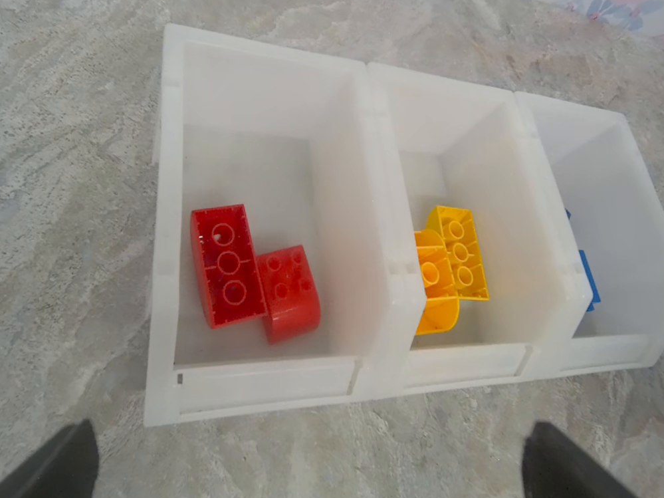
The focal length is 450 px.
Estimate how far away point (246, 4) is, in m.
0.37
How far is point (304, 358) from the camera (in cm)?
23.0
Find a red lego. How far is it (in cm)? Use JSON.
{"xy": [232, 298], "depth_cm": 25.5}
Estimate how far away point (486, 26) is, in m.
0.49
